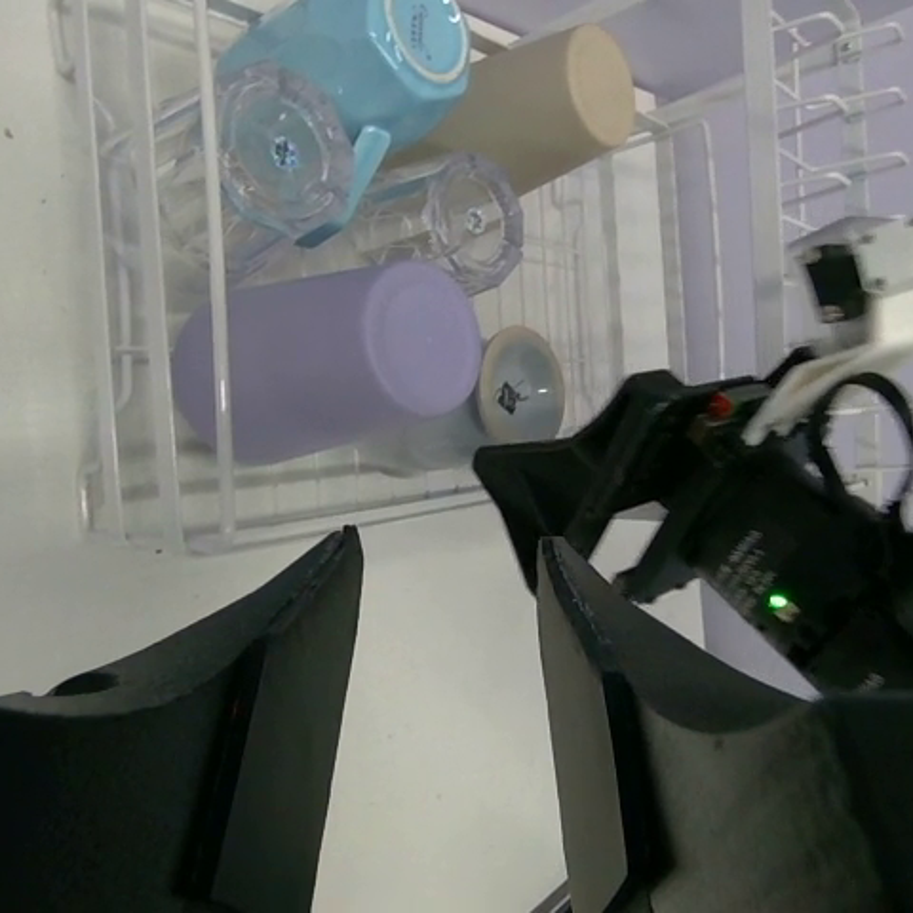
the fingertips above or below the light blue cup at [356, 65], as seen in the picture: below
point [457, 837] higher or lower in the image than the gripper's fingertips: lower
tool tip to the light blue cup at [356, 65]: 24.1 centimeters
